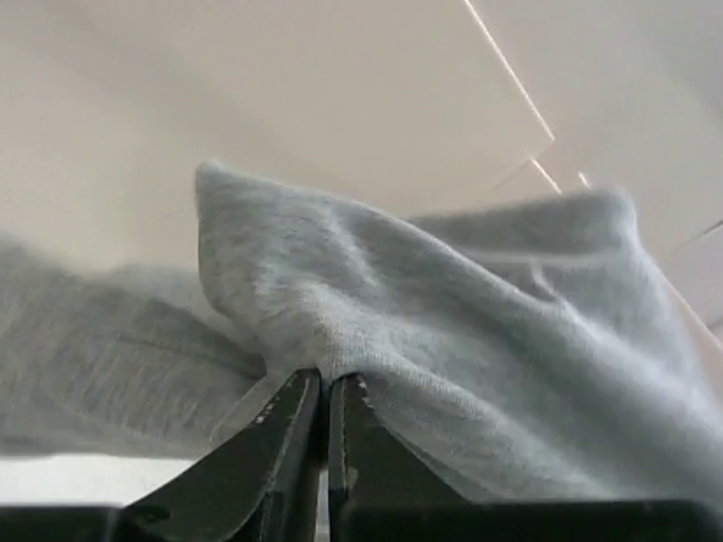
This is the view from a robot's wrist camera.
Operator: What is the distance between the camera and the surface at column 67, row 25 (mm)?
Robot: ~589 millimetres.
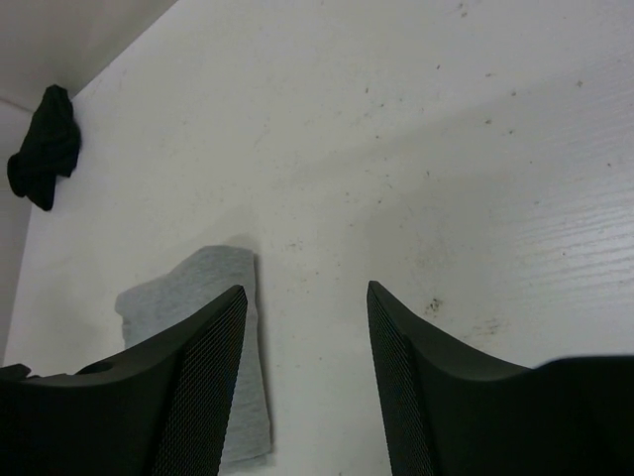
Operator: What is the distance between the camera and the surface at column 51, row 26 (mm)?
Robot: ~590 millimetres.
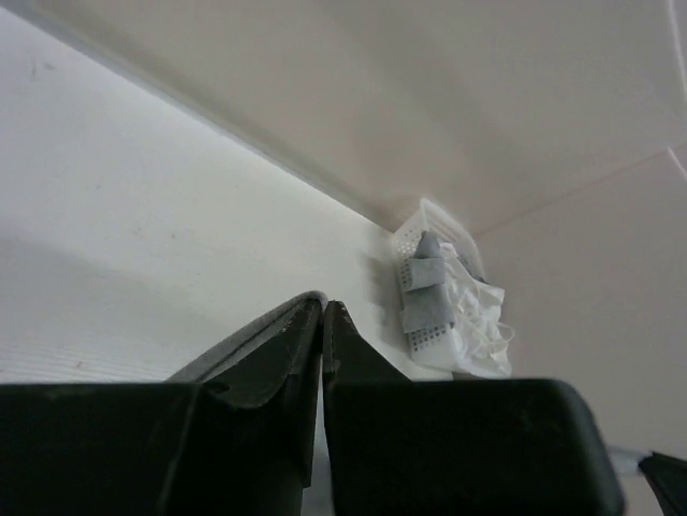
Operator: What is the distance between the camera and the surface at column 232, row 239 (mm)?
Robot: ~554 millimetres.
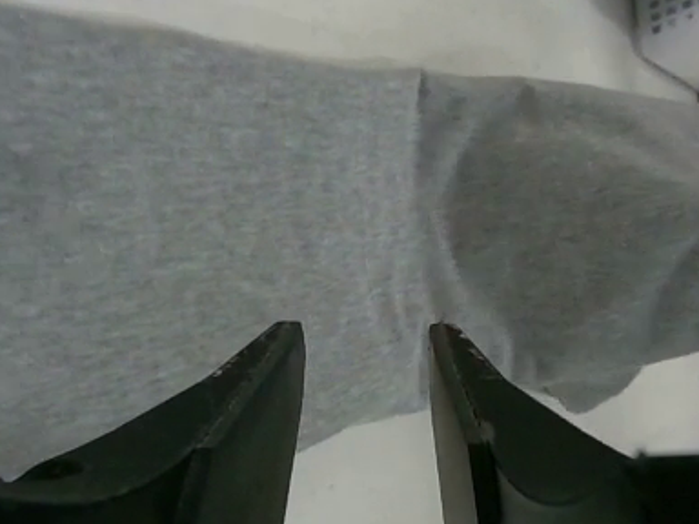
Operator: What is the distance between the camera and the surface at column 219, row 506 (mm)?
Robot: ~87 millimetres.
